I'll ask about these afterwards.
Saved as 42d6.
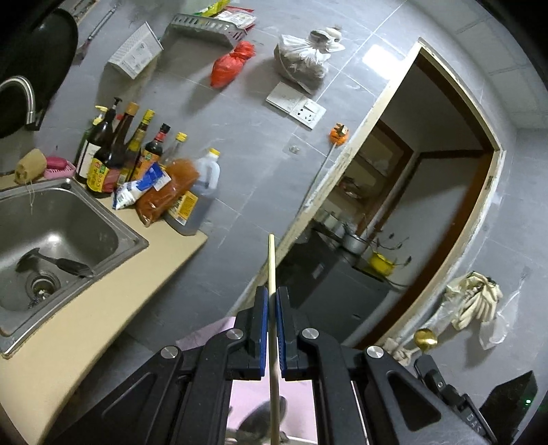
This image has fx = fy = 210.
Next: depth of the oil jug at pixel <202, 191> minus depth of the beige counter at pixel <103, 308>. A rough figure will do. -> ~12 inches
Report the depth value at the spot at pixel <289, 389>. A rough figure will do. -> ~12 inches
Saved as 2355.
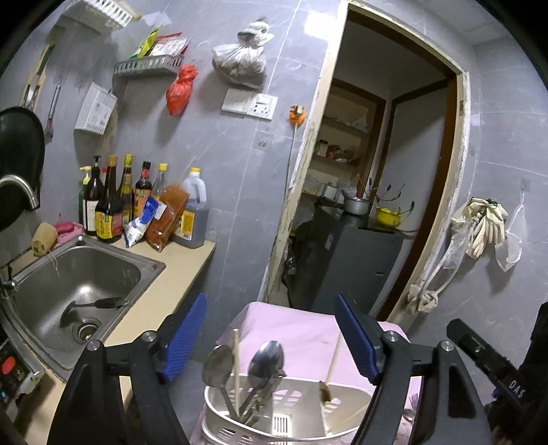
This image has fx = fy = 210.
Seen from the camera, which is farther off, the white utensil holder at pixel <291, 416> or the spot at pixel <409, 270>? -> the spot at pixel <409, 270>
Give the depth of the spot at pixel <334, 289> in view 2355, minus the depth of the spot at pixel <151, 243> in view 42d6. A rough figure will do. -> 31 inches
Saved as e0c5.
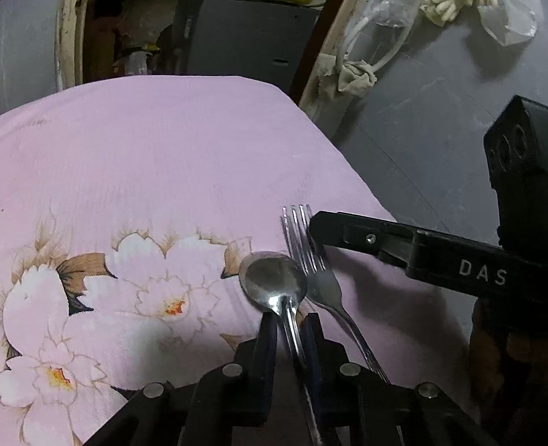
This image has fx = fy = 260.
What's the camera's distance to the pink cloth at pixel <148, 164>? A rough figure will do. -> ~7 inches
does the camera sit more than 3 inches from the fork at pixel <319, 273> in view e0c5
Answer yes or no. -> yes
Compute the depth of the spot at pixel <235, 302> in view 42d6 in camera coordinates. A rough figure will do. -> ~29 inches
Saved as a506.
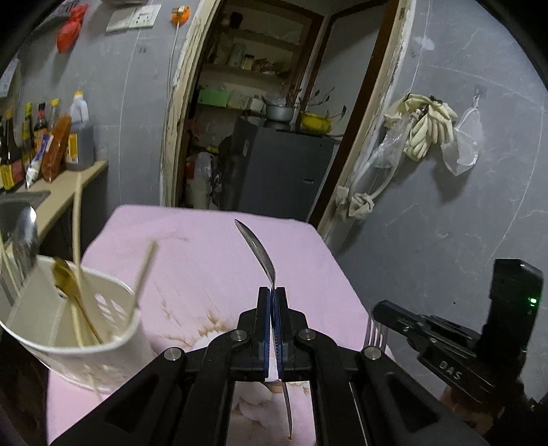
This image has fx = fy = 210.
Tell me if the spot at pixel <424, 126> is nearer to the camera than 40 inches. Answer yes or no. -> yes
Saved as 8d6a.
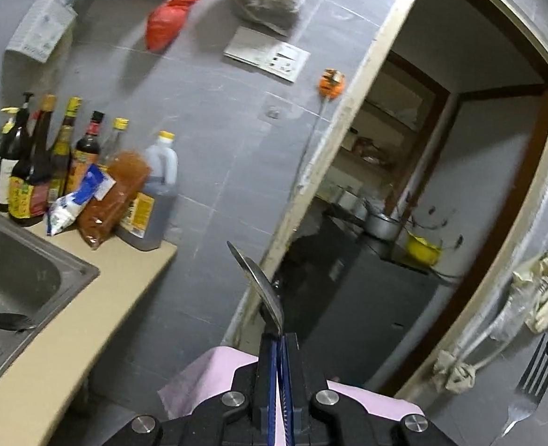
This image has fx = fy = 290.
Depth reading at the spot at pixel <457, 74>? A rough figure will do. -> ~63 inches
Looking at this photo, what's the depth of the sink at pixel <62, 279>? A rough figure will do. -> ~15 inches
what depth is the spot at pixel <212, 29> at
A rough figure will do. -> ~22 inches
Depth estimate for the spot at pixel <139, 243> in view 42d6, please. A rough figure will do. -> ~16 inches
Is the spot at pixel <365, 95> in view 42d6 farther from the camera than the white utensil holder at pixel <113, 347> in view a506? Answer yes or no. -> yes
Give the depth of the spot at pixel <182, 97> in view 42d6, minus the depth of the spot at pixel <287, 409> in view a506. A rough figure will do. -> 14 inches
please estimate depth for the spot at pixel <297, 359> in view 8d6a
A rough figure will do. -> ~4 inches
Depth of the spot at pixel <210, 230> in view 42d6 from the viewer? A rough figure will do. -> ~26 inches
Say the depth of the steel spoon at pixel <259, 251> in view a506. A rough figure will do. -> ~6 inches
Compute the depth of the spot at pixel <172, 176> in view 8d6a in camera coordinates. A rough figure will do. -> ~22 inches
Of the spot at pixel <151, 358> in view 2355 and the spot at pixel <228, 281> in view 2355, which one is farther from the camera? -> the spot at pixel <228, 281> in view 2355
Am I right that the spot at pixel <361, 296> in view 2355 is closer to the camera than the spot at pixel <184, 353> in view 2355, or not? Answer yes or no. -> no
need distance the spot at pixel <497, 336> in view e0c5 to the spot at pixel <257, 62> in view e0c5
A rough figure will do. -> ~44 inches
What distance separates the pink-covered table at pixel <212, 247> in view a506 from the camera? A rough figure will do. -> ~14 inches
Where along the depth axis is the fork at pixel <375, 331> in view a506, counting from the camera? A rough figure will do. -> ~7 inches
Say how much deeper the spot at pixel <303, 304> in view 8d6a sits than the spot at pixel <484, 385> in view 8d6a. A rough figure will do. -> ~28 inches
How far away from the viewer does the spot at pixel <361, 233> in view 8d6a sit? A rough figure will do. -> ~57 inches
